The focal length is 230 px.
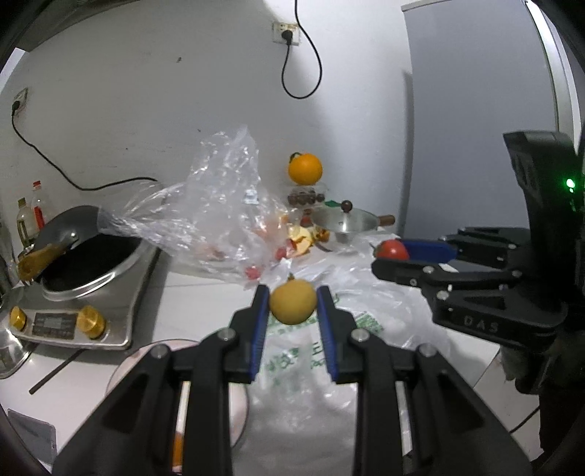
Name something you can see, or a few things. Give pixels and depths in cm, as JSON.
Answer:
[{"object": "printed plastic bag", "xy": [311, 351], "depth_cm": 26.8}, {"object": "small yellow fruit", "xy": [292, 300], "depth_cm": 11.0}, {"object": "tomato", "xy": [392, 250], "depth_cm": 16.1}]

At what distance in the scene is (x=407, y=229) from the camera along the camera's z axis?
0.723 meters

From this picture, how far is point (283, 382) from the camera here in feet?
0.733

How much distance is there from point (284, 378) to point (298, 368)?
0.87 inches

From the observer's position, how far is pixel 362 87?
2.224ft

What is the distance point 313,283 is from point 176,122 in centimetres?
56.0

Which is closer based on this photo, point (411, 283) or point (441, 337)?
point (411, 283)

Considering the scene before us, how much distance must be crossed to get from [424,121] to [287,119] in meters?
0.436

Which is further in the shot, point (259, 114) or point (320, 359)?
point (259, 114)

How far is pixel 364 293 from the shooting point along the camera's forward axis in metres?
0.358

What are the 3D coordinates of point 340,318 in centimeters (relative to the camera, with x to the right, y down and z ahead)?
(2.1, 3.6, 9.2)

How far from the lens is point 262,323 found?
9.4 cm

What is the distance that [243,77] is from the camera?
0.532 m

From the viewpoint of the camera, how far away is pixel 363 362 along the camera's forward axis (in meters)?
0.067

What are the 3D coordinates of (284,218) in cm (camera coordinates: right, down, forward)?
(-1.6, -4.5, 55.2)

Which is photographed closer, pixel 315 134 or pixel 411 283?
pixel 411 283

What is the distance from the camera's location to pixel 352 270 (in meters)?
0.359

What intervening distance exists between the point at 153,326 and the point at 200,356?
1.040 ft
